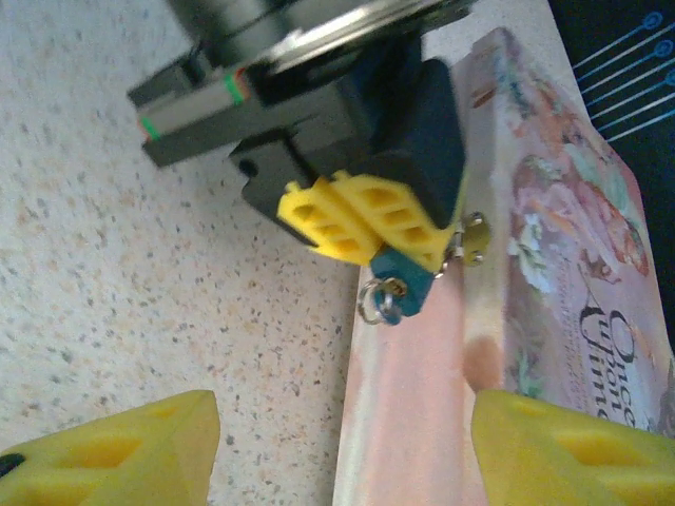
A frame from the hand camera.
The planar move that aligns the end effector with the padlock seen at (477,239) is 5 centimetres to the right and 1 centimetre up.
By my estimate, the padlock seen at (477,239) is 16 centimetres from the camera.
